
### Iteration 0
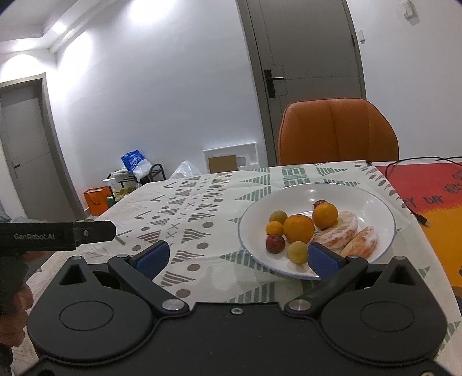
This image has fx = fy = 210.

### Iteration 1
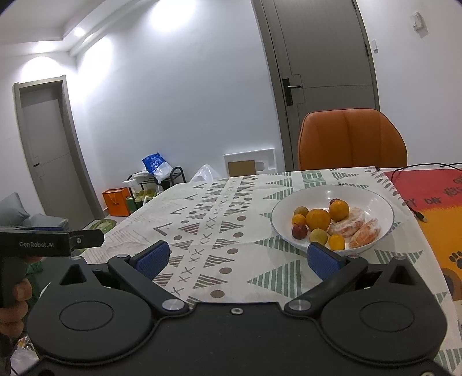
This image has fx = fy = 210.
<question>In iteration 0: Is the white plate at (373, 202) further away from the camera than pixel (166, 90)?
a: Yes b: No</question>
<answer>b</answer>

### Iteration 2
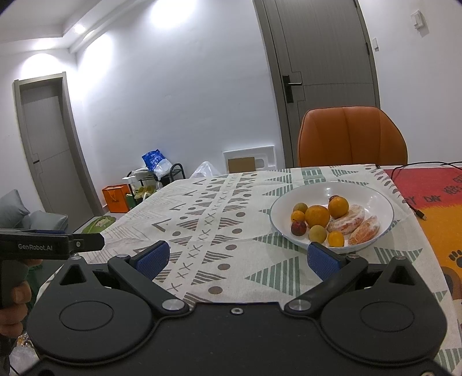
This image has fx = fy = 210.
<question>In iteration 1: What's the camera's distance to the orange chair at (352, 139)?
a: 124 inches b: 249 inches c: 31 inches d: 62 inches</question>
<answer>c</answer>
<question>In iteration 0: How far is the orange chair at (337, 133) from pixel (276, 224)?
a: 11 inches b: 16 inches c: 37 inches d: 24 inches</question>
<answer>d</answer>
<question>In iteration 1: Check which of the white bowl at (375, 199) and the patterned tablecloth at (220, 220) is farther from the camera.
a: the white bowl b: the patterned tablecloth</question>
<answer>b</answer>
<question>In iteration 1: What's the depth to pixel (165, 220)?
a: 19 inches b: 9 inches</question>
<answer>a</answer>
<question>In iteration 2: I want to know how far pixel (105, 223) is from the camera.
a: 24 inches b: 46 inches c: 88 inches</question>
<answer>c</answer>
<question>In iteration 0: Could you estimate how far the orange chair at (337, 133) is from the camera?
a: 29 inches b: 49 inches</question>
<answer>a</answer>
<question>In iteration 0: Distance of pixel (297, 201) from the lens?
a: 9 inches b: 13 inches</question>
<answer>b</answer>
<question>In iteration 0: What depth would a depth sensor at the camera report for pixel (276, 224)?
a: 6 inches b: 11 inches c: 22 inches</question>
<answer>b</answer>
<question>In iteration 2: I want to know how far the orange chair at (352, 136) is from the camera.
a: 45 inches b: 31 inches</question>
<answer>b</answer>
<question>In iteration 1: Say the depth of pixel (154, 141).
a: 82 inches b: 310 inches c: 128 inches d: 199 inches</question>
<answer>a</answer>
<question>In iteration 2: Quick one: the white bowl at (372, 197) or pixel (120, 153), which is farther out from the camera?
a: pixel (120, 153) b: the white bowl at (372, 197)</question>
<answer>a</answer>
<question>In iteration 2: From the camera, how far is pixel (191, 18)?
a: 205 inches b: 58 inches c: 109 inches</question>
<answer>b</answer>
